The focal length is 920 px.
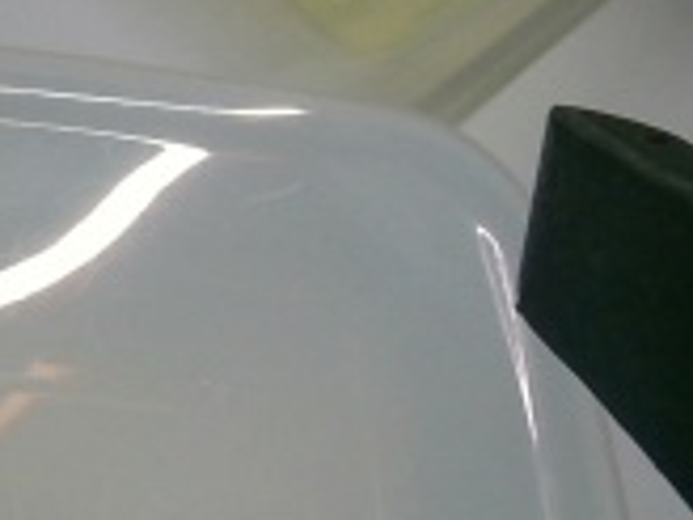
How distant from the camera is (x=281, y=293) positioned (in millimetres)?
220

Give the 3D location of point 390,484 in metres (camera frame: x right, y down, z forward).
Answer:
(0.008, 0.048, 0.209)

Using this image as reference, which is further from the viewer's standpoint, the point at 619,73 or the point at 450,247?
the point at 619,73

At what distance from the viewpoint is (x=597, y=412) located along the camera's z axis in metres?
0.240

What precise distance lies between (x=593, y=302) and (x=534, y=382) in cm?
13.3

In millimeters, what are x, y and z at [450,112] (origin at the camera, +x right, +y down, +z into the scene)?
(28, -42, 269)

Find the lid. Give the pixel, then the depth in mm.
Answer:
(175,391), 198 mm

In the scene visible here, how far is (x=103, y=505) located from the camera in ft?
0.594

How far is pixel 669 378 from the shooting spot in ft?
0.322

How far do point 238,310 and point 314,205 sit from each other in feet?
0.125

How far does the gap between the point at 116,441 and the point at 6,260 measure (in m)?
0.047

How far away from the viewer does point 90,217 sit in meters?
0.209

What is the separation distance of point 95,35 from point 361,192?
0.268ft

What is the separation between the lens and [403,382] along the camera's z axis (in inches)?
8.73

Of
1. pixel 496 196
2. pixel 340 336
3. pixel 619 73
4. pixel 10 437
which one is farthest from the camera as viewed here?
pixel 619 73

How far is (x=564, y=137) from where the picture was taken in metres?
0.107

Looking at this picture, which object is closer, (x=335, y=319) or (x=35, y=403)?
(x=35, y=403)

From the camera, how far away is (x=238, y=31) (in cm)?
25.4
